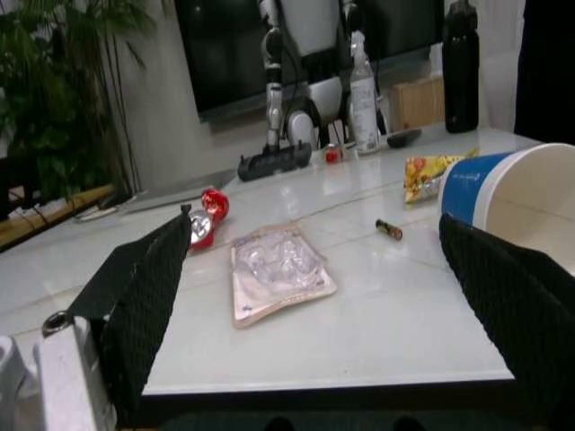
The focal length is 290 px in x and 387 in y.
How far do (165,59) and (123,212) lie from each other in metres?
2.094

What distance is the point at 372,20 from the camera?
2.099 meters

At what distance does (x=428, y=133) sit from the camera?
773 millimetres

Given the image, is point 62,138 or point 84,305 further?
point 62,138

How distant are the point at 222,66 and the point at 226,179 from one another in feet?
5.852

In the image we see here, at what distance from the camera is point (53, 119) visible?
88.35 inches

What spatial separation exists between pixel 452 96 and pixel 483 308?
2.351 ft

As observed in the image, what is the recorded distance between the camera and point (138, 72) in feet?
8.643

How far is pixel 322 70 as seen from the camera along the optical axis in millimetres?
1050

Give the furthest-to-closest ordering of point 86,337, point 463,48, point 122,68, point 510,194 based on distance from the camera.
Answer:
point 122,68, point 463,48, point 510,194, point 86,337

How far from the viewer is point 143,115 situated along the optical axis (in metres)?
2.733

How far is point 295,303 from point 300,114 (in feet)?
2.726

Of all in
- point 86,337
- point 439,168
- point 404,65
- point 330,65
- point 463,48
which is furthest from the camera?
point 404,65

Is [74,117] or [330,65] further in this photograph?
[74,117]

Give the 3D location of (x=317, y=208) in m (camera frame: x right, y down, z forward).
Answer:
(0.055, -0.012, 0.501)

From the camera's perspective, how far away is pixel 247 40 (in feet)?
7.560

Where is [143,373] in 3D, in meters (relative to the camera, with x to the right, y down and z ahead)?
(-0.041, 0.033, 0.082)

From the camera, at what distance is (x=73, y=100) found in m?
2.234

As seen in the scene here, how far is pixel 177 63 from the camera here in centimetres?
255.5

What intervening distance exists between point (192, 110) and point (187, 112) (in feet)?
0.180

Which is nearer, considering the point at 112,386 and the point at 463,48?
the point at 112,386

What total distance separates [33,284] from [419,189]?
2.221 ft

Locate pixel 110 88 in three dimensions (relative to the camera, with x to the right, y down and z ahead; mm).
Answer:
(-1595, -889, 2627)
